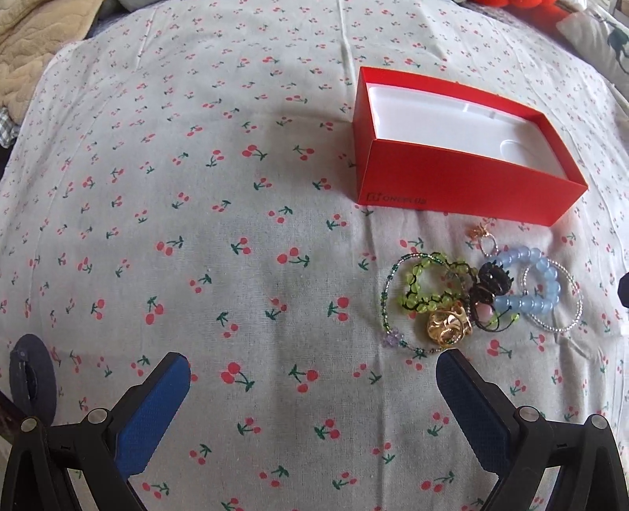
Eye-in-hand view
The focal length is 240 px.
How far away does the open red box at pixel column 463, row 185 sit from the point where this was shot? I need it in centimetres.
16.4

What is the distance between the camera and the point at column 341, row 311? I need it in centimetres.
16.0

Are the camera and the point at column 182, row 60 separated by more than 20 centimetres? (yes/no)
Yes

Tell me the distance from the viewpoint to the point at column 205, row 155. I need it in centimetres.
20.0

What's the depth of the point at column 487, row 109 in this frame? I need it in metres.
0.190

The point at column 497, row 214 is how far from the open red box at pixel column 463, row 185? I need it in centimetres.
5.0

